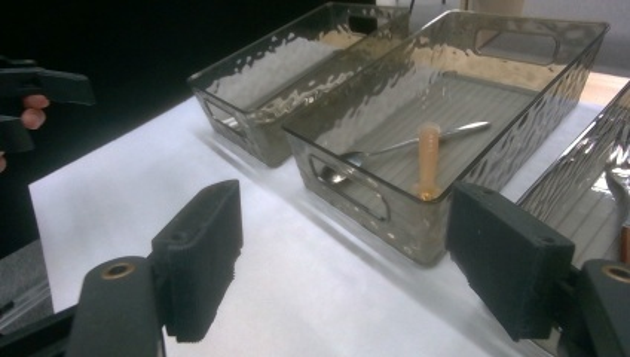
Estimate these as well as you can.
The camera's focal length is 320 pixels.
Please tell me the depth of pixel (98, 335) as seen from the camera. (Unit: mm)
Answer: The depth of pixel (98, 335) is 48 mm.
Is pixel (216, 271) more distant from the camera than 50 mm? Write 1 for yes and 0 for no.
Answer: 1
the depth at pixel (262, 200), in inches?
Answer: The distance between the lens and pixel (262, 200) is 13.0 in.
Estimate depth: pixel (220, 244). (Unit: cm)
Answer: Seen from the camera, pixel (220, 244) lies at a depth of 7.8 cm.
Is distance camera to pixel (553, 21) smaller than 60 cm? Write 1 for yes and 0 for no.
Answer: 1
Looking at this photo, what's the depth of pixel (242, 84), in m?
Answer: Pixel (242, 84) appears at a camera distance of 0.455 m.
